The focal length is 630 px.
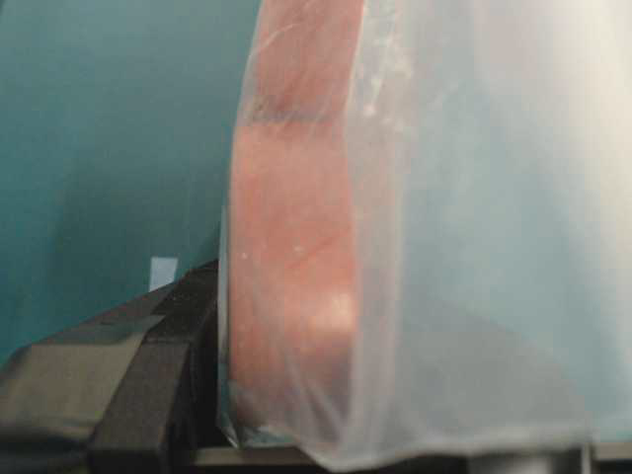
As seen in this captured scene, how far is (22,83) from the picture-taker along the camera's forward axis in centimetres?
24.2

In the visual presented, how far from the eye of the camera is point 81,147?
0.752 ft

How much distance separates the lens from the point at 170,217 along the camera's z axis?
0.216m

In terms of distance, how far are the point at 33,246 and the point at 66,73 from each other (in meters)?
0.075

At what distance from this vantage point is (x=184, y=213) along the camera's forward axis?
0.217 m

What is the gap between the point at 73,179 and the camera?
22.3cm

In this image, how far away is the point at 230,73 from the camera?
245 mm

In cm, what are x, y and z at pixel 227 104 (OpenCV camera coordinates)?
(-2.9, -4.9, 23.9)

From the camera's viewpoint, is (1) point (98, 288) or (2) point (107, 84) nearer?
(1) point (98, 288)

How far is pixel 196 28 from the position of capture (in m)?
0.255

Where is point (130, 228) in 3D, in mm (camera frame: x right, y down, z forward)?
(-59, -1, 214)

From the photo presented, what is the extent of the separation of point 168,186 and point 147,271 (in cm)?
3.3

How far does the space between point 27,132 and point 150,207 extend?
0.059 m

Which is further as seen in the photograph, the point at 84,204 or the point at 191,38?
the point at 191,38

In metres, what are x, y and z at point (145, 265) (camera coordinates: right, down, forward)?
(-0.053, 0.011, 0.207)

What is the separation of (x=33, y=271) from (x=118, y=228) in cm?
3.0

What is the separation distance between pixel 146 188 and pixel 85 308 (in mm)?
48

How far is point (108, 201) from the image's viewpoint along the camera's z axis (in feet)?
0.718

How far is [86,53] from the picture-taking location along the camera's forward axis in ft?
0.816
